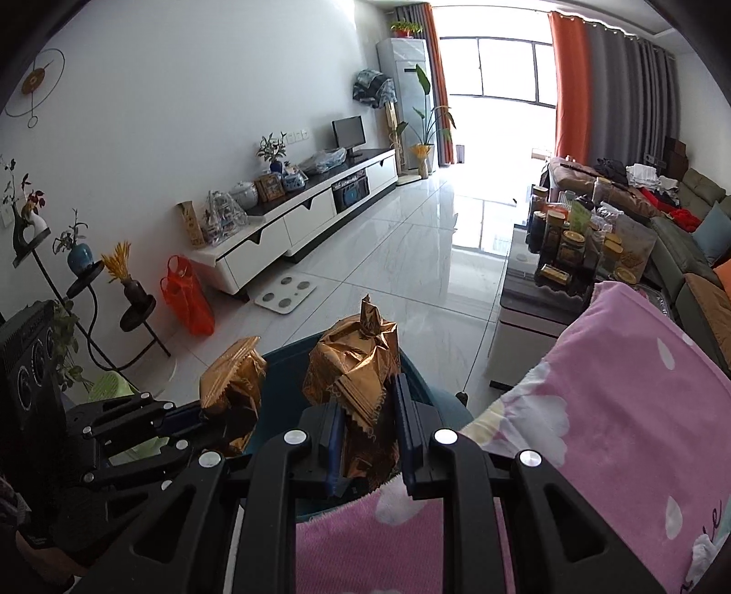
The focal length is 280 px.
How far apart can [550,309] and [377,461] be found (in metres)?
0.717

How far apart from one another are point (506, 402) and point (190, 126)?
179.1cm

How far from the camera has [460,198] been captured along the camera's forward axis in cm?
224.0

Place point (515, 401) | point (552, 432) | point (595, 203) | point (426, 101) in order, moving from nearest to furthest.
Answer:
point (552, 432)
point (515, 401)
point (595, 203)
point (426, 101)

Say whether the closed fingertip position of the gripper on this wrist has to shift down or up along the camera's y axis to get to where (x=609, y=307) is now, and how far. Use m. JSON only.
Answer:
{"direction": "up", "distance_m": 0.045}

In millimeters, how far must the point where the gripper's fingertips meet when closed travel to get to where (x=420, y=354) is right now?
1000

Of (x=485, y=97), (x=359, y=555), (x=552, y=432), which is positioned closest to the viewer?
(x=359, y=555)

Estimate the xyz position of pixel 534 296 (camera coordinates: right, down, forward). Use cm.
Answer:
(46.0, -5.4, 67.4)

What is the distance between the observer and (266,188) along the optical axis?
149.5cm

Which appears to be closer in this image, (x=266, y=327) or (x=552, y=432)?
(x=552, y=432)

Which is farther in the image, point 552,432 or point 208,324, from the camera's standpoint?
point 208,324

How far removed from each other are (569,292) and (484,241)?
3.652 feet

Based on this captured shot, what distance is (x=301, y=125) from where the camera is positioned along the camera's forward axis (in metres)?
1.732

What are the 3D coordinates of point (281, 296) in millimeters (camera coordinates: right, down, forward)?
(-474, -108, 1482)

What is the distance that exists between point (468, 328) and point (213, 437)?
1.168 meters

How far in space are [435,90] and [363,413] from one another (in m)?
3.436

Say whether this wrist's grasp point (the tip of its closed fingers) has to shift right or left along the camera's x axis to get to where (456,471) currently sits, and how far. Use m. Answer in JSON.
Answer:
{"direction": "right", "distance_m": 0.022}

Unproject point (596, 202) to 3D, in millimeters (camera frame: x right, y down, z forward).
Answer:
(1214, -605, 1023)

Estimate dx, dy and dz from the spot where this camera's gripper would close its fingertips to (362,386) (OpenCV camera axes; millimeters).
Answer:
(-3, -9, -22)

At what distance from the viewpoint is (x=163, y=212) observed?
112.8cm

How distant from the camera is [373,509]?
133 millimetres

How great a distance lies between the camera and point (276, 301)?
1.449 m

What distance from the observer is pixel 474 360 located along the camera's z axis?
103.8 cm

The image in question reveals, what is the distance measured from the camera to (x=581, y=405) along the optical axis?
0.151 m

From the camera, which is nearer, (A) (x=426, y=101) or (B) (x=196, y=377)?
(B) (x=196, y=377)

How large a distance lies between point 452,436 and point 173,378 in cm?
146.3

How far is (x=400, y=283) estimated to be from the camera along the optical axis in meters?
1.457
